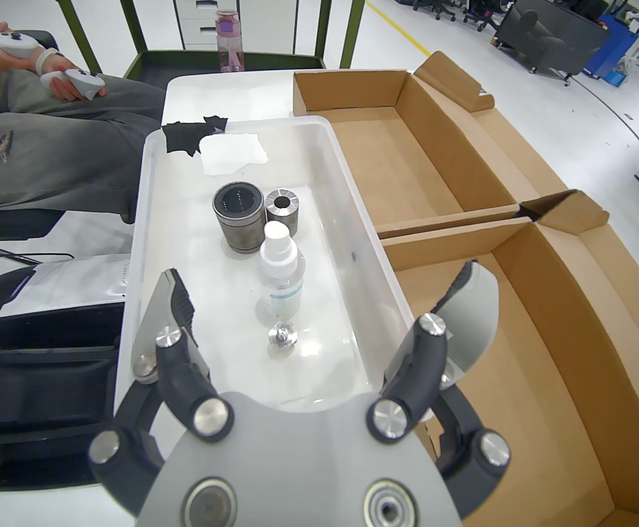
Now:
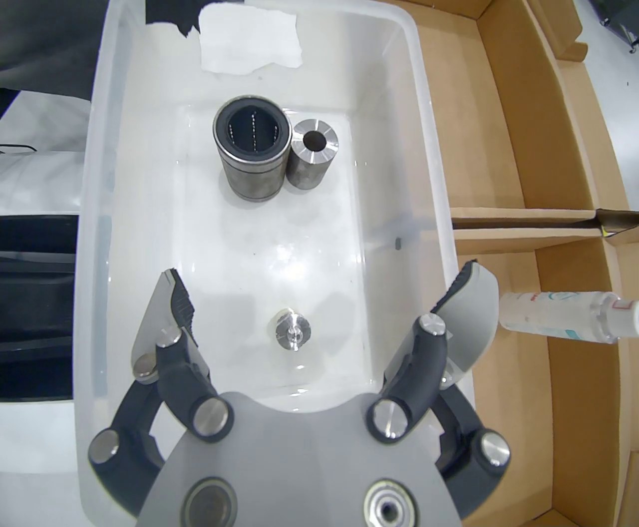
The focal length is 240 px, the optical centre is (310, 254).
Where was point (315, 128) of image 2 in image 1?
[280, 194]
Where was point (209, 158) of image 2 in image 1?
[214, 230]
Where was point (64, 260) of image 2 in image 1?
[92, 350]
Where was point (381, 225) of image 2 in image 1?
[342, 250]
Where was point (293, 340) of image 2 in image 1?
[289, 347]
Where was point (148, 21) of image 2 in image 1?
[168, 151]
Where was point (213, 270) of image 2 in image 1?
[220, 308]
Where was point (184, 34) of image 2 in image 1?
[191, 155]
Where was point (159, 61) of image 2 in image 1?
[177, 173]
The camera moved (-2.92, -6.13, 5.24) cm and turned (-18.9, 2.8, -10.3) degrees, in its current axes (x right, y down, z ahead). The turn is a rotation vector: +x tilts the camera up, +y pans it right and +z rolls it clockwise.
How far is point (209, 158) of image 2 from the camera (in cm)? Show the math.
In image 1: (214, 230)
Lens distortion: small
With the camera's turn undone = (214, 230) rotated by (18.9, -2.8, 10.3) degrees = (203, 122)
Disparity in y = 122 - 158 = -36 px
Pixels from centre = 122 - 254 = -132 px
Depth = (focal length * move down - pixels from centre * move ahead) / disparity = (240 * (-6.13) - (-132) * 5.24) / (-36) = (-1471.2 - (-691.68)) / (-36) = -779.52 / (-36) = 21.7 cm
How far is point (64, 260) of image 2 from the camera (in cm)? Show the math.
In image 1: (92, 350)
Lens distortion: too large to triangulate
Depth ~ 46.5 cm
